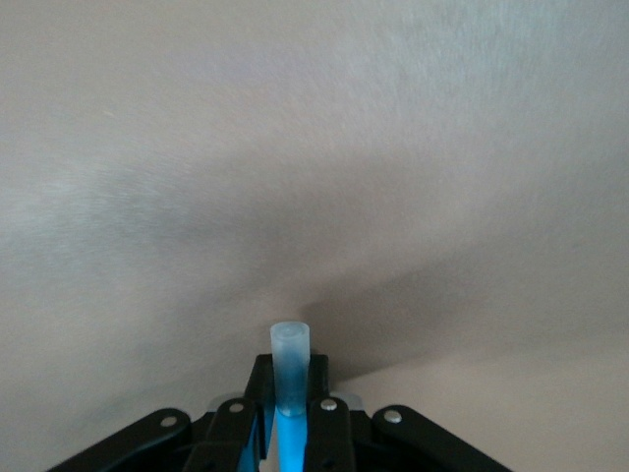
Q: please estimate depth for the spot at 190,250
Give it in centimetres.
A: 15.8 cm from the camera.
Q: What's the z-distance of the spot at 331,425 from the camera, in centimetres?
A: Around 10.6 cm.
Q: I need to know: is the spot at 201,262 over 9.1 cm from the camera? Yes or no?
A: yes
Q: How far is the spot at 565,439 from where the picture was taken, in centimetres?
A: The spot at 565,439 sits about 17.0 cm away.
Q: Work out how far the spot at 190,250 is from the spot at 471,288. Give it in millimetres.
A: About 117 mm apart.
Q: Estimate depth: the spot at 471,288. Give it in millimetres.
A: I'd estimate 154 mm.
